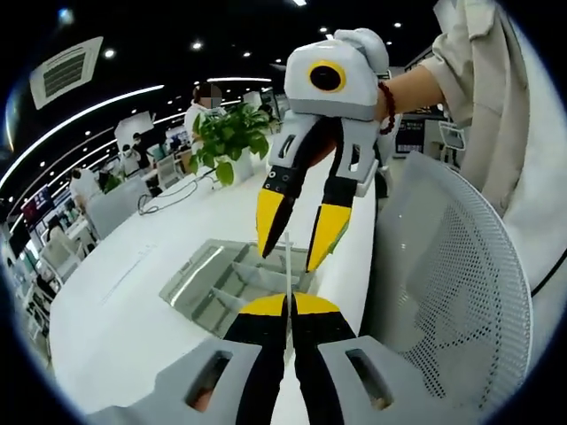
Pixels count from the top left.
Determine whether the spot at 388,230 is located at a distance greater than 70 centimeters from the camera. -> No.
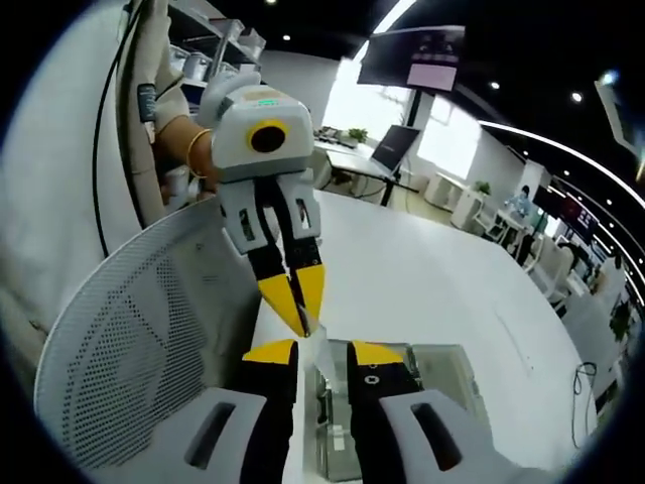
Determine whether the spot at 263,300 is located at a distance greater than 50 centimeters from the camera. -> No.
